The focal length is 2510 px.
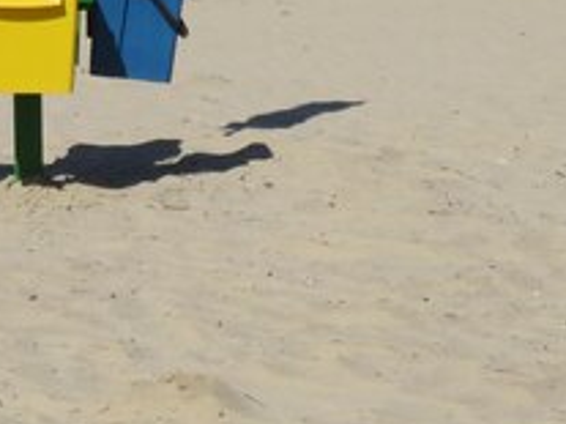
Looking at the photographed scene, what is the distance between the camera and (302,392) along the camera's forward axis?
6.70 metres

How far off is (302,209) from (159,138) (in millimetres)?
1356

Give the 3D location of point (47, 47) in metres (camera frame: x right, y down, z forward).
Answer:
(-0.79, -0.55, 8.41)

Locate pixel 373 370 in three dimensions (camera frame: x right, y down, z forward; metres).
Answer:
(0.25, 0.43, 6.89)

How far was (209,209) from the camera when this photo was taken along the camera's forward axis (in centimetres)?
869

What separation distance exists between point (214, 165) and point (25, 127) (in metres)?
0.85

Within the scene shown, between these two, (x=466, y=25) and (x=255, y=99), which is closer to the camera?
(x=255, y=99)

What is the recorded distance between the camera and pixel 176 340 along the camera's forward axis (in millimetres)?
7123

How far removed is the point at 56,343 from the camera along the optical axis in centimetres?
707

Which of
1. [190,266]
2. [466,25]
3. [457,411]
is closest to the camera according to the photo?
[457,411]

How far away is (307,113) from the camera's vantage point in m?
10.3

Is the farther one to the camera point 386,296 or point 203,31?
point 203,31

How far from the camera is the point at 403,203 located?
872 cm

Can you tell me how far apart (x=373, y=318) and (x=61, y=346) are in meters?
0.94

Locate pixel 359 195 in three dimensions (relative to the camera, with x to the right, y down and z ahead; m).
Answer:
(0.27, -0.06, 8.84)

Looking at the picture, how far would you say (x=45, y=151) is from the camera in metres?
9.64

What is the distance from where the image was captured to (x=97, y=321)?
730cm

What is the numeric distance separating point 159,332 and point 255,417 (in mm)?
822

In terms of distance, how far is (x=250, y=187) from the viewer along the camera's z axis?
9.01 m

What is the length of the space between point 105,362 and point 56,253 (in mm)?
1277

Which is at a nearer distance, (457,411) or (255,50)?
(457,411)

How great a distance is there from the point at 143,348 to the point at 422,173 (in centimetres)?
239

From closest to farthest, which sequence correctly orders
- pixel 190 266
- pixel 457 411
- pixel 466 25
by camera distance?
pixel 457 411 → pixel 190 266 → pixel 466 25
